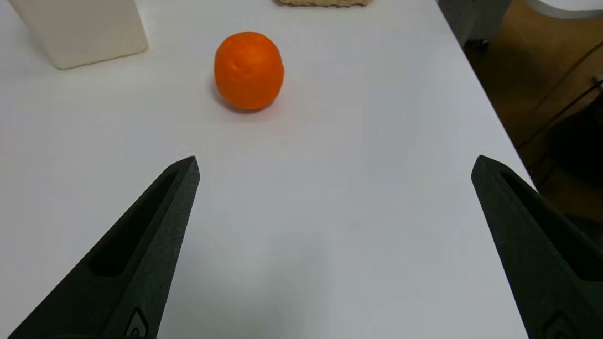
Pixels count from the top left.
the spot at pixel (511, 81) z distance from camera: 157 cm
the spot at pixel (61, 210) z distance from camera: 33 cm
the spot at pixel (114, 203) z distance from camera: 34 cm
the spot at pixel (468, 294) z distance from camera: 30 cm
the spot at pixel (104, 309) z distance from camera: 6 cm
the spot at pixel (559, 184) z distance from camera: 132 cm
